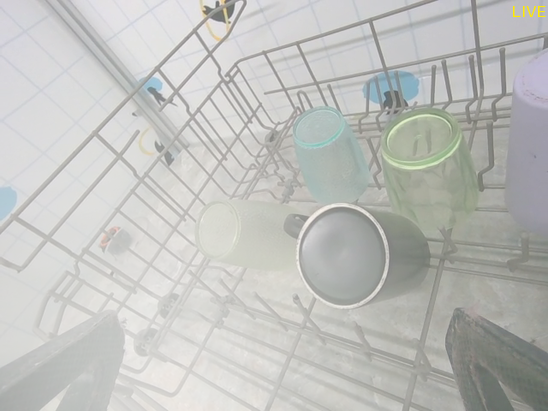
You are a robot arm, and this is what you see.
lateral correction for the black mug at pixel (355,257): Right
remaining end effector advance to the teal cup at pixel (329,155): 25 centimetres
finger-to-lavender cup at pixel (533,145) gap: 21 centimetres
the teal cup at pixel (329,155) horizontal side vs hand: Right
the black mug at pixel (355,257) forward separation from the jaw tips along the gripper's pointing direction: 13 centimetres
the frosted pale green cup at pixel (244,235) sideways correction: Left 3 centimetres
